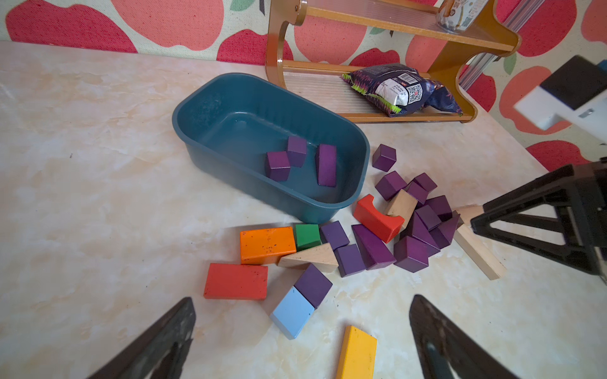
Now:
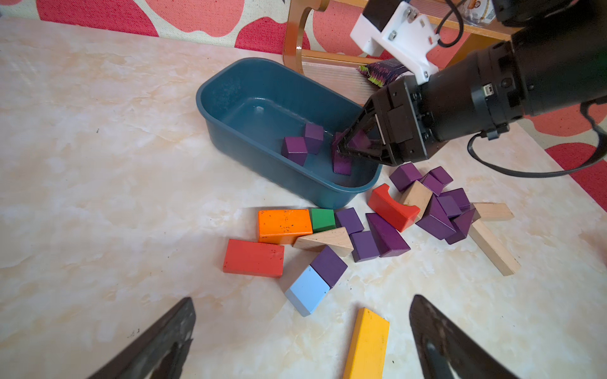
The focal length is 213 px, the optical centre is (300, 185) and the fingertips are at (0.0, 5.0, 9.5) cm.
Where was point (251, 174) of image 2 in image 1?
[234, 191]
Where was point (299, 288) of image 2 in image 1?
[283, 311]
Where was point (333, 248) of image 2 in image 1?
[318, 265]
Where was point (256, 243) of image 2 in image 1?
[239, 266]
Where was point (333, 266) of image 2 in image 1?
[317, 285]
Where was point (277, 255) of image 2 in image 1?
[260, 277]
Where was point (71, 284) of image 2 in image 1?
[41, 324]
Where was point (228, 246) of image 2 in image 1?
[209, 271]
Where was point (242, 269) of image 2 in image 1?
[225, 295]
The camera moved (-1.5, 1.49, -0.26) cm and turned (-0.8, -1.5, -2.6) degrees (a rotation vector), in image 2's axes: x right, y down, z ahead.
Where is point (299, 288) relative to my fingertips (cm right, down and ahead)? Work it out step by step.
Same point in image 1: (283, 311)
Lens distortion: small
Without the rotation = (283, 311) rotated by (0.8, 1.5, 2.6) degrees = (283, 306)
Shift in y = 306 - 288 = 18 px
Pixels from centre = 306 - 185 = 121 px
Depth = (focal length * move down - pixels from centre * move ahead) / shift = (213 * 1.49 - 121 * (-0.26)) / 18 = (317.37 - (-31.46)) / 18 = 348.83 / 18 = 19.4 cm
Right of the camera ≈ 0.0 cm
Down from the camera ≈ 8.8 cm
From the fingertips = (right, down, depth) - fingertips = (0.0, 8.8, 19.4) - (0.0, 5.0, 9.5) = (0.0, 3.8, 9.9) cm
Between the fingers? no
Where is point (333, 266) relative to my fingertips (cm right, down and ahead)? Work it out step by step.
Same point in image 1: (317, 285)
Lens distortion: small
Without the rotation = (317, 285) rotated by (0.8, 1.5, 2.6) degrees = (318, 282)
Shift in y = 282 - 266 = 16 px
Pixels from centre = 282 - 185 = 97 px
Depth = (focal length * move down - pixels from centre * move ahead) / shift = (213 * 1.49 - 97 * (-0.26)) / 16 = (317.37 - (-25.22)) / 16 = 342.59 / 16 = 21.4 cm
Right of the camera ≈ 3.4 cm
Down from the camera ≈ 7.6 cm
From the fingertips = (right, down, depth) - fingertips = (3.4, 7.6, 21.4) - (0.0, 5.0, 9.5) = (3.4, 2.6, 11.9) cm
Between the fingers? no
